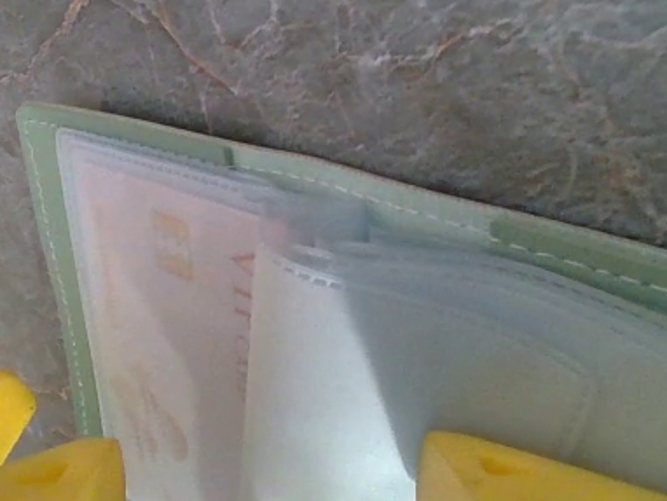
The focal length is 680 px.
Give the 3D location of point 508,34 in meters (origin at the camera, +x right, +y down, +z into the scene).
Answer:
(0.020, -0.024, 0.077)

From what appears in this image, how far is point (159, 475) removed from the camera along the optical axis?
5.93 inches

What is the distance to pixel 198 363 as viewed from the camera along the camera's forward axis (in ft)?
0.413

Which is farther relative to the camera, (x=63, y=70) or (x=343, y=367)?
(x=63, y=70)

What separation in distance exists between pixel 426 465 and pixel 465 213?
3.3 cm

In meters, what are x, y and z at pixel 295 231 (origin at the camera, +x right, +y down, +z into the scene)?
(-0.006, -0.003, 0.099)

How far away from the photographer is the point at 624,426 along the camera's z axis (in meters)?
0.080

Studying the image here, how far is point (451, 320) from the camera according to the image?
8.8 cm

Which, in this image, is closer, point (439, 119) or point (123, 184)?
point (439, 119)

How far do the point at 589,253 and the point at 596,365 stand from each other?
12 mm

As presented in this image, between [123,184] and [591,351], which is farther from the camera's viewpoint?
[123,184]

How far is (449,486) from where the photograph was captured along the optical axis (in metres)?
0.083

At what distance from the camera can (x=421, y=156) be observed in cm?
9.0

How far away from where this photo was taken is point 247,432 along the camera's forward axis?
0.124 meters

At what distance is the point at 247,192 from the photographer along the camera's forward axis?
10.2cm

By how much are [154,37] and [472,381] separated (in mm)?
77
